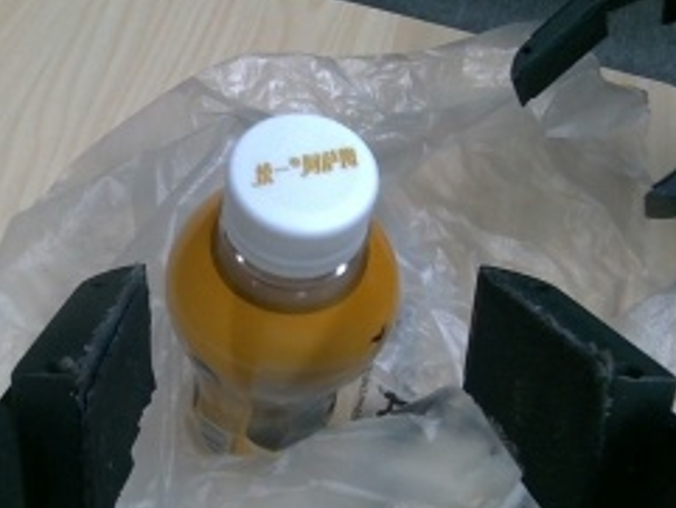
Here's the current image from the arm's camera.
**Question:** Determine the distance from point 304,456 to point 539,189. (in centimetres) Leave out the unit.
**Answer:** 21.0

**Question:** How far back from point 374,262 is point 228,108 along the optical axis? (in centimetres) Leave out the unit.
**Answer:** 11.8

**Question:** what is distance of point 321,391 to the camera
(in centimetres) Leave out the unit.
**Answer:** 14.7

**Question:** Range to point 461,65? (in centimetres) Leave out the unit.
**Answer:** 31.9

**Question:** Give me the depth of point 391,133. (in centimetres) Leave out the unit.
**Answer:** 28.5

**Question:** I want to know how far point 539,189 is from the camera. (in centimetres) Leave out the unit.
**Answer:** 33.3

